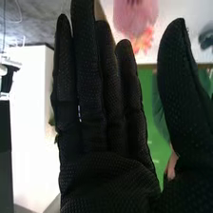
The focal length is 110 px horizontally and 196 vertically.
Measured in 3D, the distance from pixel 38,205 to pixel 18,164 is 0.7 m.
Pixel 18,164 sits 2.6 m from the camera.
Pixel 39,140 lies at roughly 2.5 m from the camera.
The real-world distance between pixel 51,165 and pixel 31,91 is approximately 1.1 m.
In camera coordinates, pixel 31,91 has a depth of 2.5 m.
